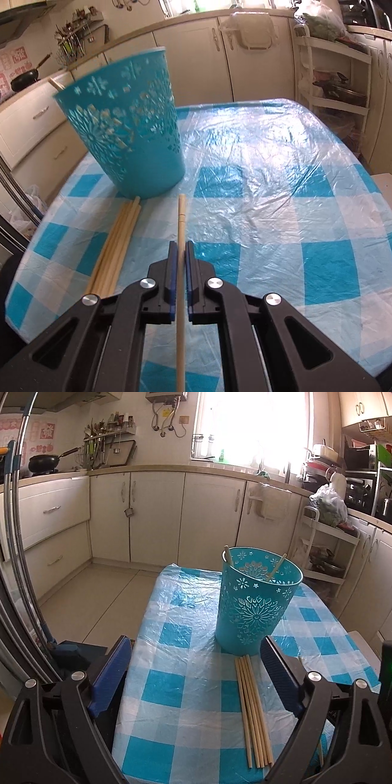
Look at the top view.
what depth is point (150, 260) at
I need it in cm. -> 16.1
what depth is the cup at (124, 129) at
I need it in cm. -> 15.2
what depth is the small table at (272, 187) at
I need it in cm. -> 19.7
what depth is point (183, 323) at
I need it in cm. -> 9.4
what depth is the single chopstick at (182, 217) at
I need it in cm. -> 14.7
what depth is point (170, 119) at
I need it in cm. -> 18.5
